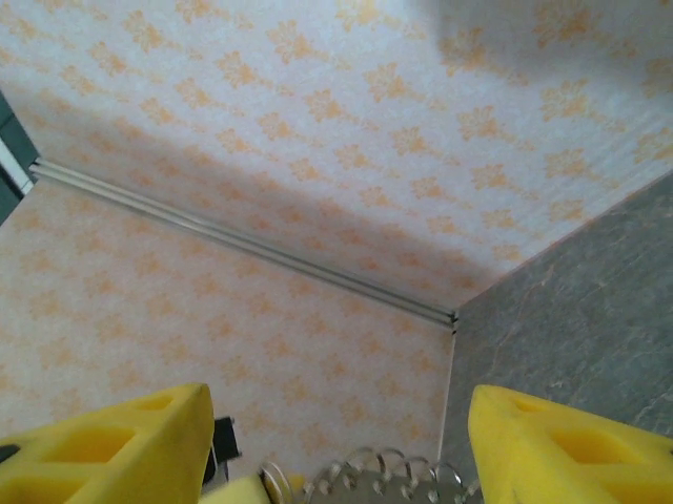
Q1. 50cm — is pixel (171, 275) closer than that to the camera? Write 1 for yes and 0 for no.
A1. 0

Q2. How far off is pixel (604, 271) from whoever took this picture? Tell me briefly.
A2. Estimated at 51.9cm.

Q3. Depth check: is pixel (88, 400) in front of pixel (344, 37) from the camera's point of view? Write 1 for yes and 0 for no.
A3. 0

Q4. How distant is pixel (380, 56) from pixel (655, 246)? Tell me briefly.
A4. I get 37.7cm.

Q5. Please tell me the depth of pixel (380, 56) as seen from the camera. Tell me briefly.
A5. Depth: 46.2cm.

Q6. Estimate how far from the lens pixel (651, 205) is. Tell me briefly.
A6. The camera is 48.5cm from pixel (651, 205).

